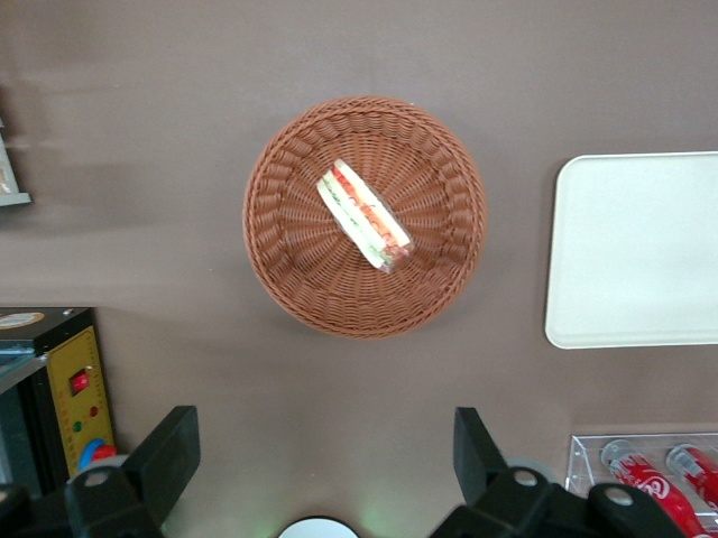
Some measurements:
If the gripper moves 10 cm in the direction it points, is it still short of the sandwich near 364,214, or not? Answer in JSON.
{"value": true}
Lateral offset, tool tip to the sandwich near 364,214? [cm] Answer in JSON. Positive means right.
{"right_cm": 1.6}
